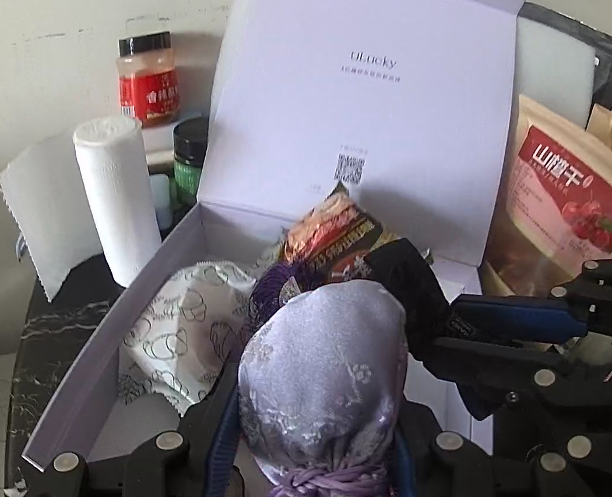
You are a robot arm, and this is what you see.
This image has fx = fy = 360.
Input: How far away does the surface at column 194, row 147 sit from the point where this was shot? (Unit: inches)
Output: approximately 12.6 inches
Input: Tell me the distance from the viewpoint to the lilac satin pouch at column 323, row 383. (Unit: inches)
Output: approximately 3.2 inches
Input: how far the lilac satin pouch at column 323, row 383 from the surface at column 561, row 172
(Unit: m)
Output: approximately 0.228 metres
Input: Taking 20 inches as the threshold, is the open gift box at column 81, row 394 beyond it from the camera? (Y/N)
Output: N
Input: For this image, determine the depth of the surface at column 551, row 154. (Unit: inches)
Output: approximately 8.2 inches
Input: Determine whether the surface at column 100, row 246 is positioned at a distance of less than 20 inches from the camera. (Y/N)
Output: Y
